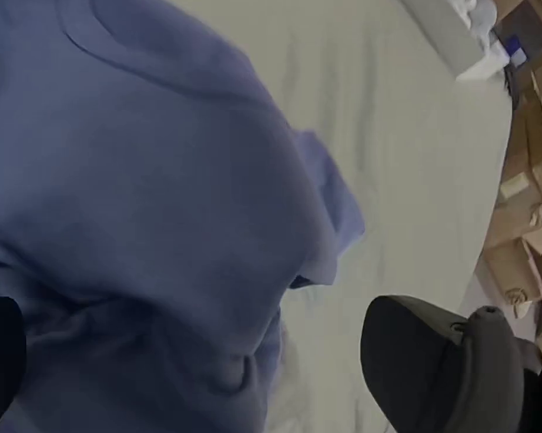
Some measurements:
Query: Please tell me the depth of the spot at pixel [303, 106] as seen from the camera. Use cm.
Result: The camera is 23.5 centimeters from the spot at pixel [303, 106].
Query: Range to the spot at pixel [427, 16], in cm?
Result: It's 43.4 centimeters away.
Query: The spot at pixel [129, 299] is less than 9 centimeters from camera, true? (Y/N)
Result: N
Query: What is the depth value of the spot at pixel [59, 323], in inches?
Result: I'd say 4.3 inches.
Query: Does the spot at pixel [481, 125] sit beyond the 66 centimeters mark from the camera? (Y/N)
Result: N
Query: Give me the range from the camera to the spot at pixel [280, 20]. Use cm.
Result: I'd say 25.2 centimeters.
